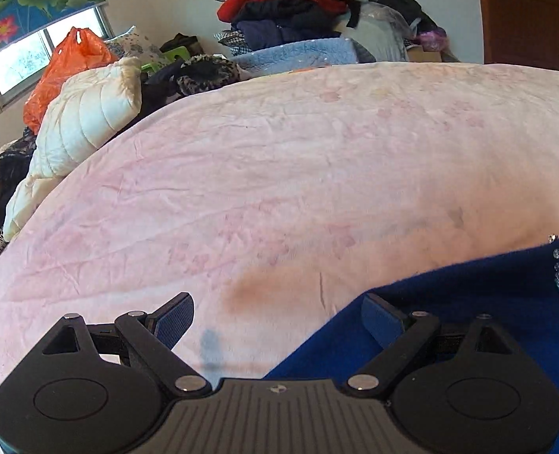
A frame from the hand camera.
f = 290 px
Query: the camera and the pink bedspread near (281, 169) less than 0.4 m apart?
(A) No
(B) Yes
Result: (B) Yes
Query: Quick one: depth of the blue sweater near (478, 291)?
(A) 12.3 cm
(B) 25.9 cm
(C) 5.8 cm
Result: (A) 12.3 cm
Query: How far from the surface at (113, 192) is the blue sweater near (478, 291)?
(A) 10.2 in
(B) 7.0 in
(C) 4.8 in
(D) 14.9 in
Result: (D) 14.9 in
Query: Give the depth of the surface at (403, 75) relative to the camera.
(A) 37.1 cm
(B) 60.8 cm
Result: (A) 37.1 cm
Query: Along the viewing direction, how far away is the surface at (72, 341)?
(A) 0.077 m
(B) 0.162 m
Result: (A) 0.077 m
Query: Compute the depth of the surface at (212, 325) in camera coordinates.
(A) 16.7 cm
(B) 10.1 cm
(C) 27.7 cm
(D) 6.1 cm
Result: (A) 16.7 cm
